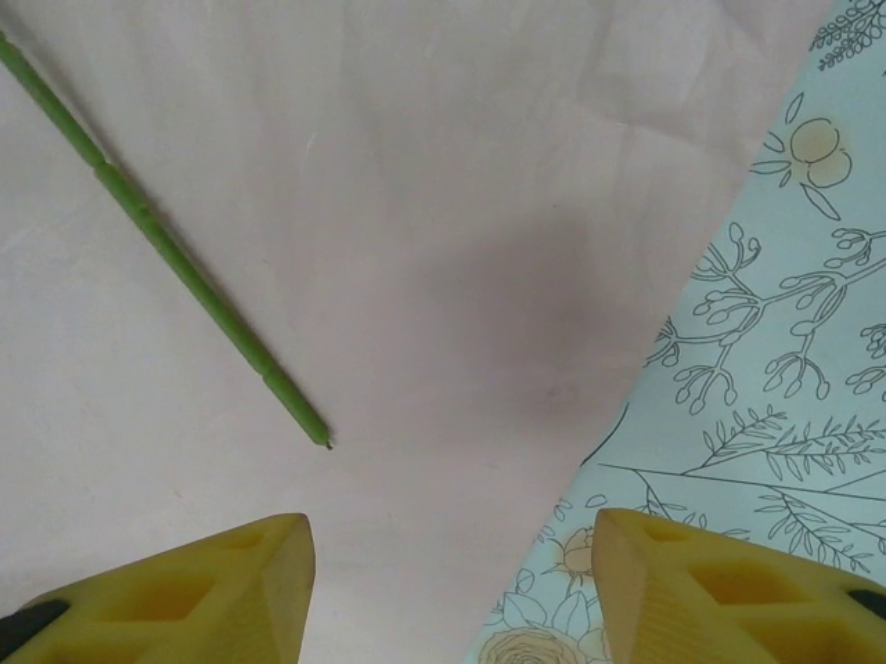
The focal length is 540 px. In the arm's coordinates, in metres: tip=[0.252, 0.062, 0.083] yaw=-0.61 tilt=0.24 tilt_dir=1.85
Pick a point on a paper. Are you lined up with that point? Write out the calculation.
Paper: at (745, 435)
Going straight down, the gripper lands at: (494, 381)
Gap right in the image ≈ 0.072 m
Gap up in the image ≈ -0.013 m
Image right, in the arm's axes = (cos(yaw), sin(yaw)) = (cos(-0.61), sin(-0.61)) = (0.820, -0.573)
Image up, in the arm's axes = (-sin(yaw), cos(yaw)) = (0.573, 0.820)
Move = gap right * image right + gap up * image up = 0.072 * (0.820, -0.573) + (-0.013) * (0.573, 0.820) = (0.052, -0.052) m
Target = tip + move = (0.252, 0.062) + (0.052, -0.052) = (0.304, 0.010) m
Distance to move = sqrt(0.052^2 + (-0.052)^2) = 0.074 m
Lined up (within 0.02 m)? 0.074 >= 0.02, so no
